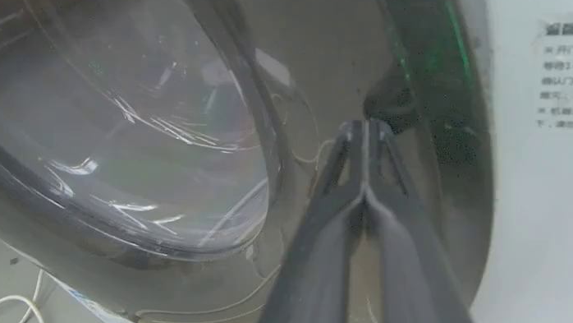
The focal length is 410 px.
A string stretched from pixel [52, 260] to pixel [509, 60] would measure 15.4 in.
Relative to the camera, pixel [25, 83] sits at a depth of 14.4 in.
Of pixel [25, 85] and pixel [509, 60], the camera is closer to pixel [509, 60].
Of pixel [52, 260] and pixel [400, 114], nearest the camera position is pixel [400, 114].
The depth at pixel [217, 280] is 11.8 in.
